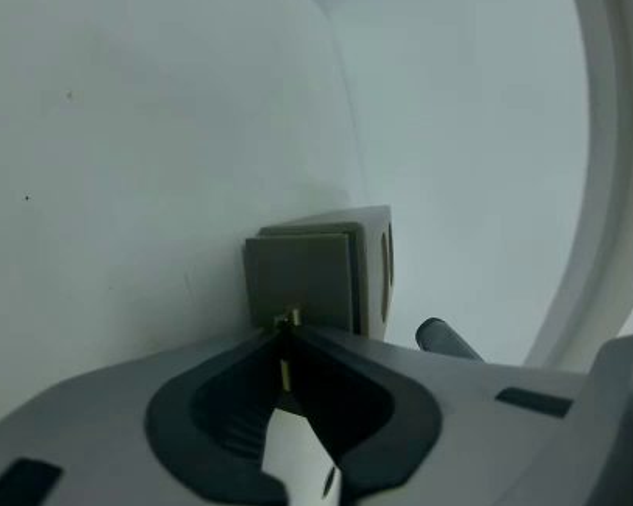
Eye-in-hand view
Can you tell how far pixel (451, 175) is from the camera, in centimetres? 47.3 centimetres
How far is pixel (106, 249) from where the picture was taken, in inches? 2.7 inches
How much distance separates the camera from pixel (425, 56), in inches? 13.8 inches
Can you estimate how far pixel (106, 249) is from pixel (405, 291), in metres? 0.723 metres
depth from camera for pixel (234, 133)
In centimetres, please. 13.1 centimetres
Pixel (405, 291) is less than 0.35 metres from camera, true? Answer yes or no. No
